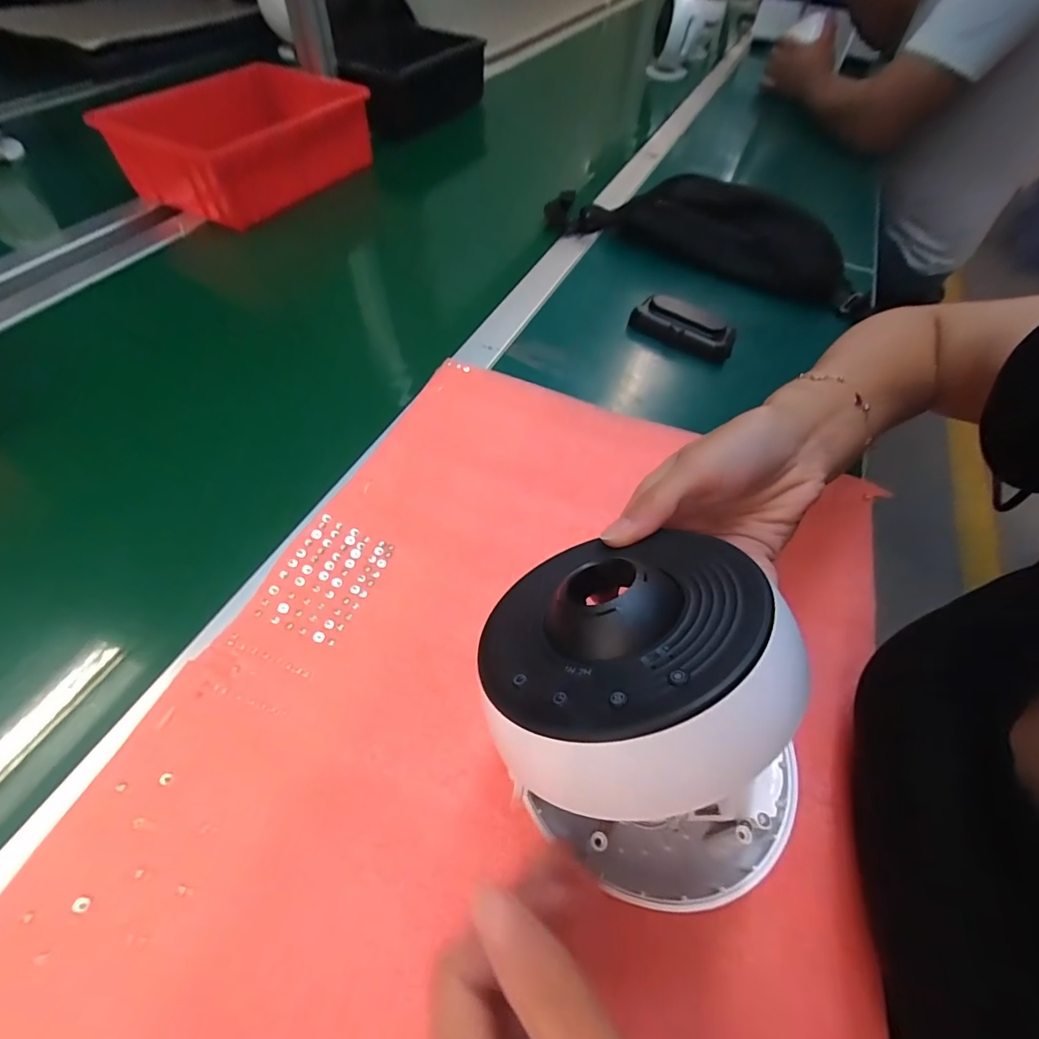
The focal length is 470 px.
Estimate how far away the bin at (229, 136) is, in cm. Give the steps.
Edges: (120, 167), (369, 93)
Real size ≈ 36.9 cm
Size in pixels = √((369 - 120)² + (167 - 93)²) = 260 px
Depth = focal length × real size / size in pixels = 470 × 36.9 / 260 = 66.7 cm
